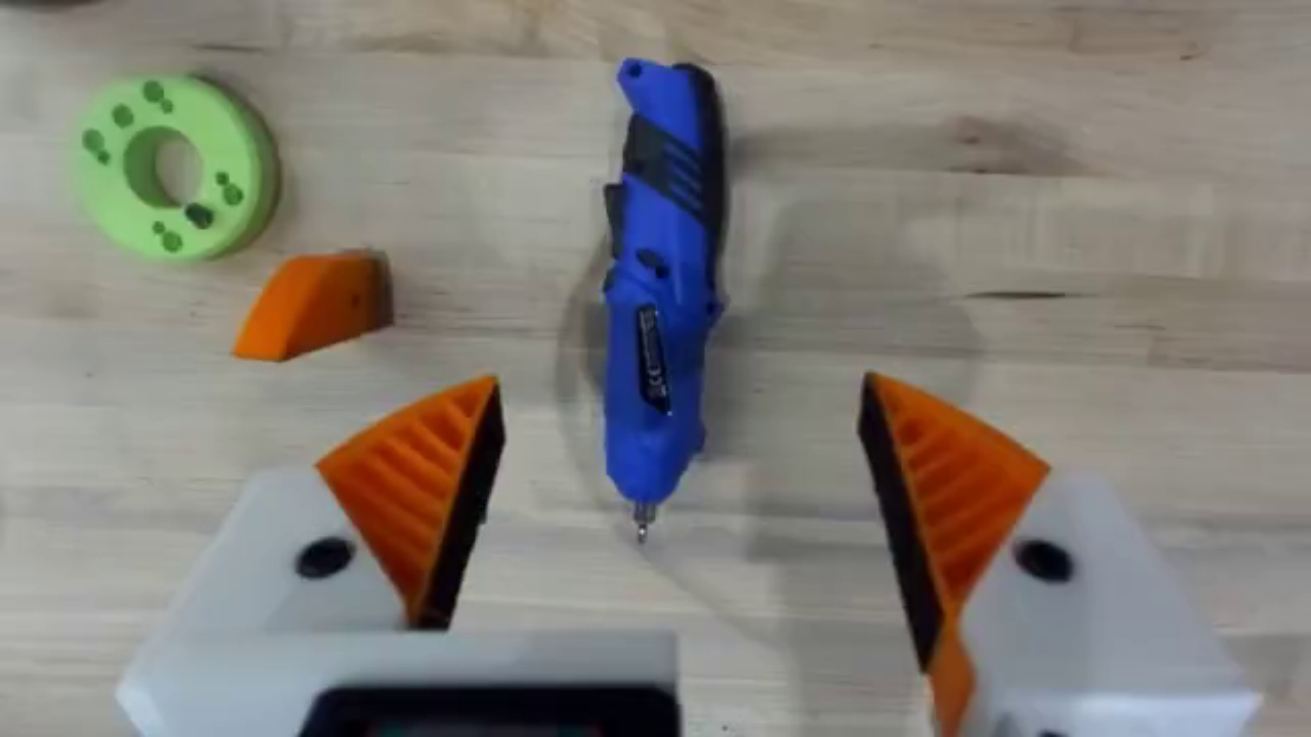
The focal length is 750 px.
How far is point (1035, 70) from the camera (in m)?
0.353
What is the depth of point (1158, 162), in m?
0.359
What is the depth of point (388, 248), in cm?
37.6
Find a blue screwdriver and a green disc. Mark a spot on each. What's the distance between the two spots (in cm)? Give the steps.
Blue screwdriver: pixel (666, 201), depth: about 33.1 cm
Green disc: pixel (152, 109), depth: about 34.7 cm
Difference in the image plane: about 24.3 cm
Depth difference = 34.7 - 33.1 = 1.6 cm
Straight-line distance = sqrt(difference in the image plane^2 + depth difference^2) = sqrt(24.3^2 + 1.6^2) = 24.4 cm
